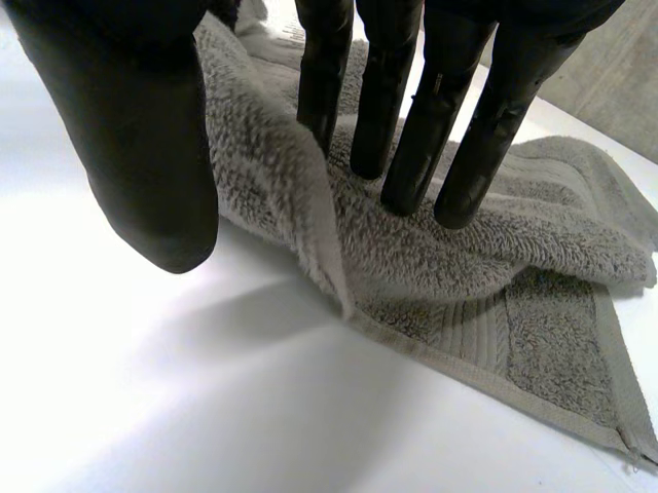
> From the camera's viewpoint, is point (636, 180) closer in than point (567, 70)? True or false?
True
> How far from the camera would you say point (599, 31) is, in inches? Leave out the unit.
22.2
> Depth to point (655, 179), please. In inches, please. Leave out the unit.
20.1
